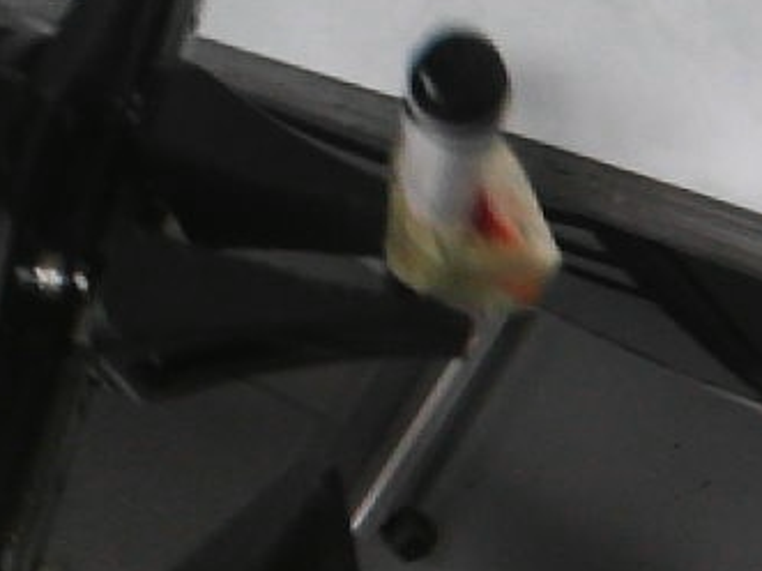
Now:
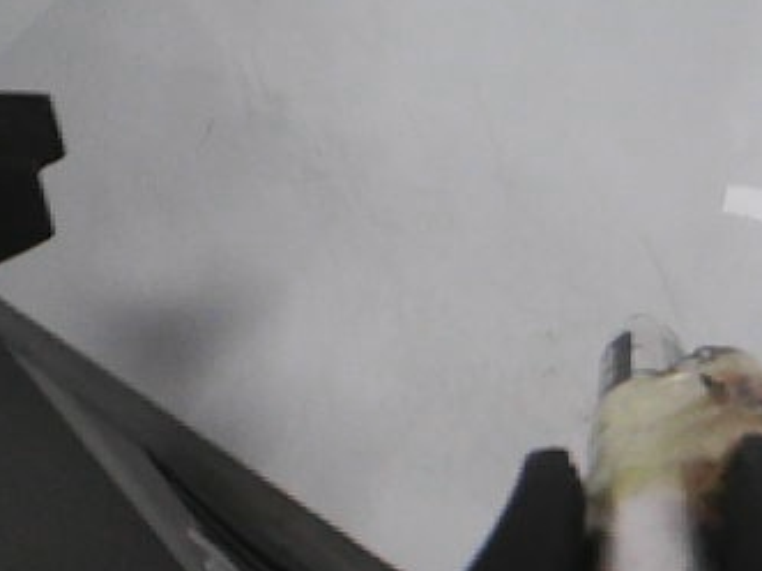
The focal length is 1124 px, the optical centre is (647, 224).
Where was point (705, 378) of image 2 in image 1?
moved
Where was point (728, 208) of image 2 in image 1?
out of view
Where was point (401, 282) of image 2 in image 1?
out of view
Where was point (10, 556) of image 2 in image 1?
hidden
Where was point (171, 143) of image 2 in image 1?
out of view
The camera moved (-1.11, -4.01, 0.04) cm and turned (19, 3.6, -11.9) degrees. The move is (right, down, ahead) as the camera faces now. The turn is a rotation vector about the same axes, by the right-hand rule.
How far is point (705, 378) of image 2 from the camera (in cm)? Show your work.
In image 1: it moved, so can't triangulate
Depth by eye ≈ 12.3 cm
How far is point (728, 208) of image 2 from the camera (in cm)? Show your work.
In image 1: out of view, so can't triangulate
Depth by eye ≈ 30.7 cm
